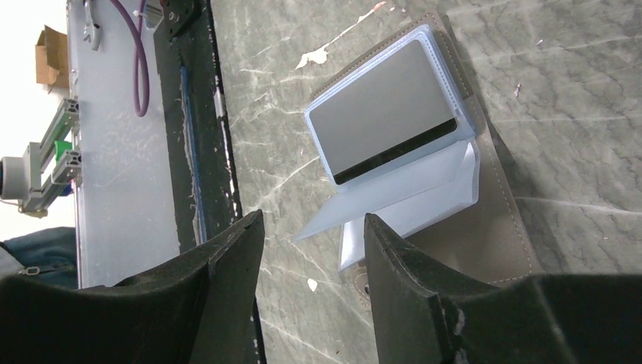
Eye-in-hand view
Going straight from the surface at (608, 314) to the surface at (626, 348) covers 3 millimeters.
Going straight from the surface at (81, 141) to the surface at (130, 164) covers 285 millimeters.
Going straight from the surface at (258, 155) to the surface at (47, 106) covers 2743 millimeters.
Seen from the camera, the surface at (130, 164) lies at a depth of 508 millimeters.
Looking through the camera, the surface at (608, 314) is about 31 millimeters away.
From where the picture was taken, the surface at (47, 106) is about 2300 millimeters away.
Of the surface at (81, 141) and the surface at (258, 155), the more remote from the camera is the surface at (81, 141).
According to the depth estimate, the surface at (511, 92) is 172 millimeters from the camera.
